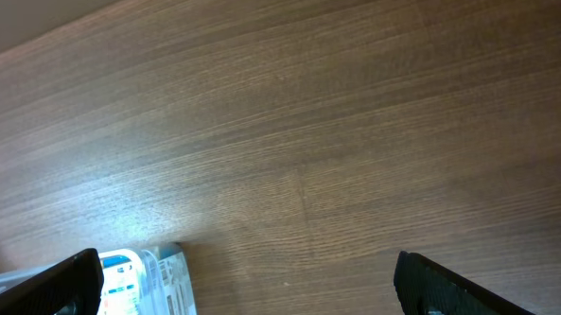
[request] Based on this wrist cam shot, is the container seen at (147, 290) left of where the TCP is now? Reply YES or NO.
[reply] YES
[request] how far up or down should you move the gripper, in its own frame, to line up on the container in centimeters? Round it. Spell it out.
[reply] Down fifteen centimetres
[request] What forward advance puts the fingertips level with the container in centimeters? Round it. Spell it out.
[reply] Twelve centimetres
